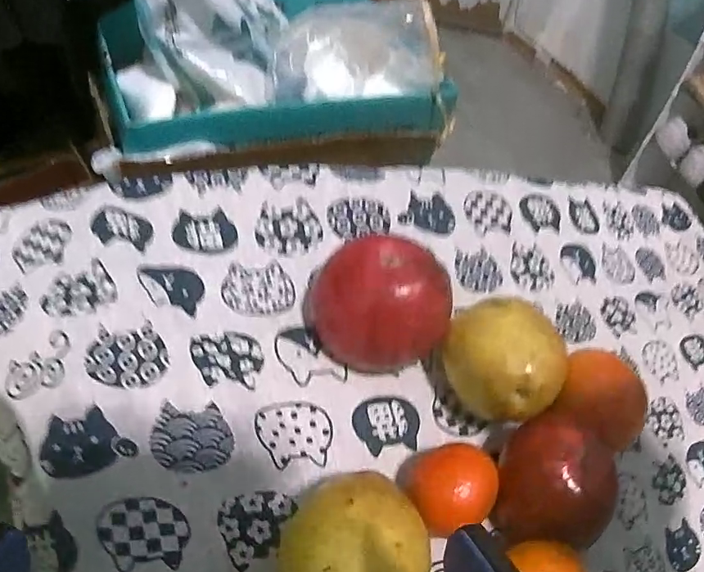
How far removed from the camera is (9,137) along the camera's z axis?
1.938ft

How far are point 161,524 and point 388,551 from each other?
98 millimetres

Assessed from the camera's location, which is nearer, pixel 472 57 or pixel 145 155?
pixel 145 155

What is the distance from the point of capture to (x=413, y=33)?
0.466 m

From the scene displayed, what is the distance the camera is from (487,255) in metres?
0.352

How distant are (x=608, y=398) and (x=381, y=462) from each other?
13.4cm

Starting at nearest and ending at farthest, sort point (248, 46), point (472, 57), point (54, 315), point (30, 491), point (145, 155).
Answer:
point (30, 491), point (54, 315), point (145, 155), point (248, 46), point (472, 57)

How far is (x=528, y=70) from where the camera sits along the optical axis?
157.5cm

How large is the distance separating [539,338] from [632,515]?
0.144m

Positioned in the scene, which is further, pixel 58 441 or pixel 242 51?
pixel 242 51

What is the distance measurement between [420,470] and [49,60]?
53.8 cm

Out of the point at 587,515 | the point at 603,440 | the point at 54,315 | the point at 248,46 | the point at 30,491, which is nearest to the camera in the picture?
the point at 30,491

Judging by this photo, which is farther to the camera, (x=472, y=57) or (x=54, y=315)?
(x=472, y=57)

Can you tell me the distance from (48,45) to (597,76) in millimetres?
1653

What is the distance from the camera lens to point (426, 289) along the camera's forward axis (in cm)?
24.6

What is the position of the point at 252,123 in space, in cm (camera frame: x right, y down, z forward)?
(-8.3, -14.9, 43.4)

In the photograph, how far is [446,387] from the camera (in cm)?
28.5

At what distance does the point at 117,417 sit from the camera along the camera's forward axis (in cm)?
20.4

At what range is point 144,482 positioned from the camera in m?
0.193

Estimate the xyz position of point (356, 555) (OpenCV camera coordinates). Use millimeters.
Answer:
(5, 91, 156)

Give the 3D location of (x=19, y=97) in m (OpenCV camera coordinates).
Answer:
(-0.376, -0.251, 0.481)

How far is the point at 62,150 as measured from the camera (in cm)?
63.2

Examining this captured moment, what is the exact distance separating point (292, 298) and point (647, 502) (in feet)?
0.891
